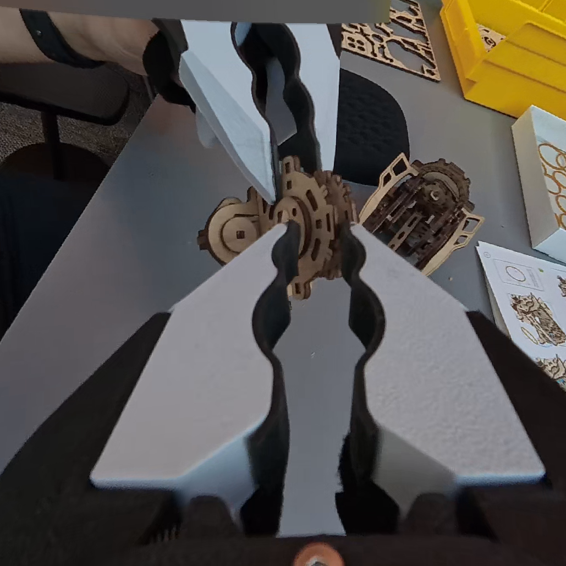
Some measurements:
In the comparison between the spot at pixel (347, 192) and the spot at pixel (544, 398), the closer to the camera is the spot at pixel (544, 398).
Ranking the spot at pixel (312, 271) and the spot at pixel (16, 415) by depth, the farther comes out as the spot at pixel (16, 415).
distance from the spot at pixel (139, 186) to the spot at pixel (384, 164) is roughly 7 in
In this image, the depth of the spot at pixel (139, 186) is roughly 12 in.
